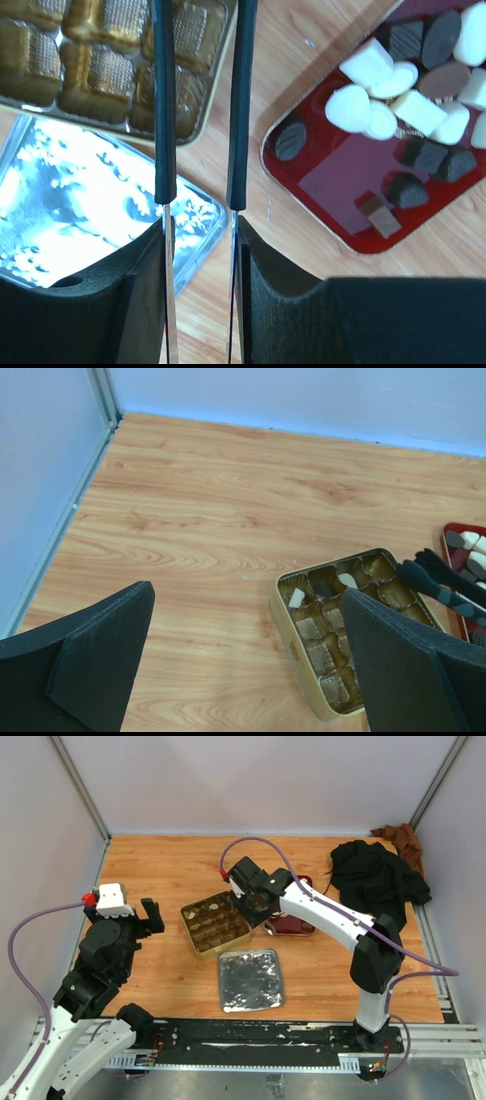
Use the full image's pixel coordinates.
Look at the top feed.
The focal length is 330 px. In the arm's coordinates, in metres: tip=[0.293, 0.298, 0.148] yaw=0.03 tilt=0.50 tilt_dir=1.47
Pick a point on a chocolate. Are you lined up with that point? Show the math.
Chocolate: at (421, 107)
Going straight down, the gripper lands at: (197, 147)
Error right in the image ≈ 0.167 m
Error up in the image ≈ 0.036 m
Image right, in the arm's axes = (cos(yaw), sin(yaw)) = (cos(0.03), sin(0.03)) = (1.000, 0.030)
Image up, in the arm's axes = (-sin(yaw), cos(yaw)) = (-0.030, 1.000)
Move = error right * image right + error up * image up = 0.167 * (1.000, 0.030) + 0.036 * (-0.030, 1.000) = (0.166, 0.041) m
Target = tip + move = (0.293, 0.298) + (0.166, 0.041) = (0.459, 0.339) m
Distance to move = sqrt(0.166^2 + 0.041^2) = 0.171 m
Lined up (within 0.02 m)? 0.171 >= 0.02, so no
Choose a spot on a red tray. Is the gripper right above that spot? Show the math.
Red tray: at (345, 182)
Going straight down, the gripper lands at: (197, 147)
Error right in the image ≈ 0.128 m
Error up in the image ≈ -0.033 m
Image right, in the arm's axes = (cos(yaw), sin(yaw)) = (cos(0.03), sin(0.03)) = (1.000, 0.030)
Image up, in the arm's axes = (-sin(yaw), cos(yaw)) = (-0.030, 1.000)
Move = error right * image right + error up * image up = 0.128 * (1.000, 0.030) + (-0.033) * (-0.030, 1.000) = (0.129, -0.029) m
Target = tip + move = (0.293, 0.298) + (0.129, -0.029) = (0.422, 0.269) m
Distance to move = sqrt(0.129^2 + (-0.029)^2) = 0.132 m
Lined up (within 0.02 m)? 0.132 >= 0.02, so no
